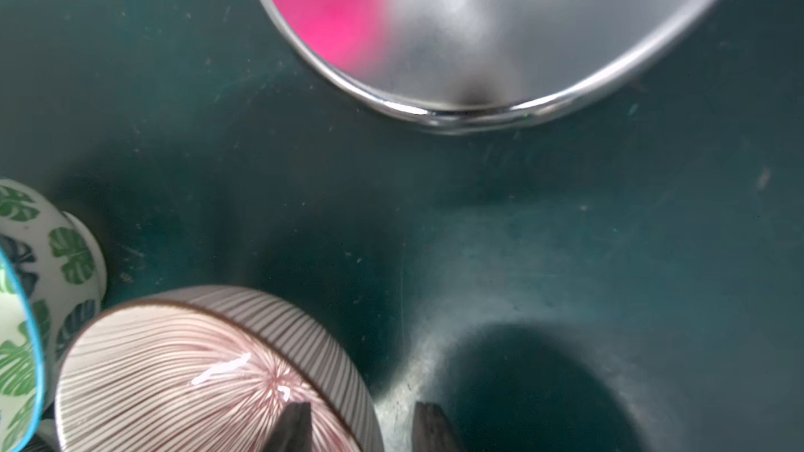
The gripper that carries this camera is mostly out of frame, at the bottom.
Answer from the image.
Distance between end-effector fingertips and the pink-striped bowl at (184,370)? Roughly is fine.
Approximately 8 cm.

